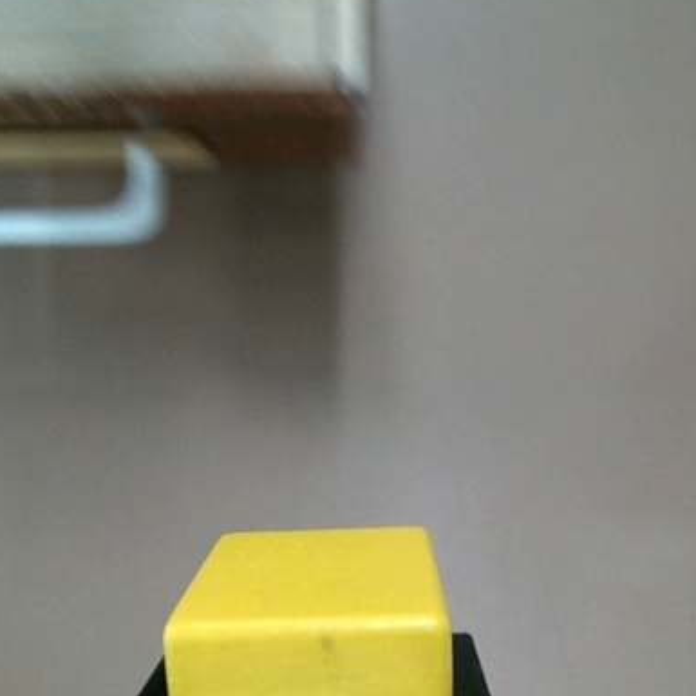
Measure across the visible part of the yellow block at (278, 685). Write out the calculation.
Actual size ~ 4.9 cm
Opposite edges: (169, 685), (451, 685)
Size in pixels = 451 - 169 = 282 px
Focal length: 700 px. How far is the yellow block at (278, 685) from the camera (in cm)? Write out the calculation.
Depth = focal length * actual size / size in pixels = 700 * 4.9 / 282 = 12.2 cm
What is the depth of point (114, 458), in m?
0.414
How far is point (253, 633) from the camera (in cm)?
11.9
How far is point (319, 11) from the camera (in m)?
0.251
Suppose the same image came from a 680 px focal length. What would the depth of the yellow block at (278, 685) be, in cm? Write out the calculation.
Depth = focal length * actual size / size in pixels = 680 * 4.9 / 282 = 11.8 cm
